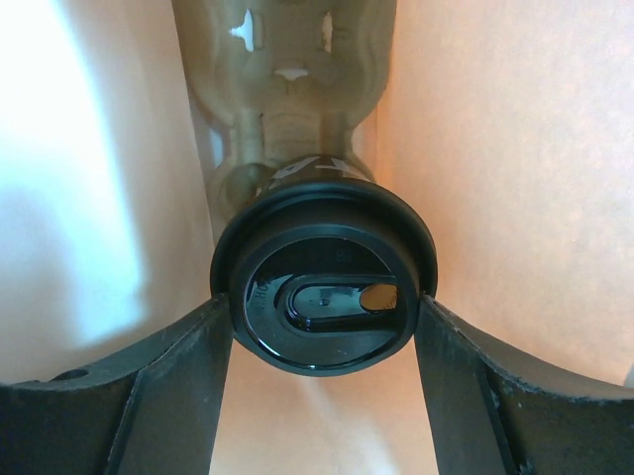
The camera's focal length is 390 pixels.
Question: How far are point (294, 184) and point (323, 363) from each other? (in cm) Leave out the unit.
Answer: 7

Question: Checking: how far is point (352, 229) from my camera right now? (in cm) Leave out the unit.
Answer: 13

Question: Depth check: which is nearer the camera, point (294, 184) or point (192, 352)?
Answer: point (192, 352)

Question: Determine whether point (150, 430) or point (294, 131) is closer to the camera.
Answer: point (150, 430)

Question: What's the z-distance of point (294, 288) from the camera? (in cm) Leave out the unit.
Answer: 14

Question: Depth of point (323, 363) from the viewer? (in cm) Leave out the unit.
Answer: 14

Question: Judging from the image, how far is point (294, 288) from point (294, 131)? (in cm) Leave out the unit.
Answer: 7

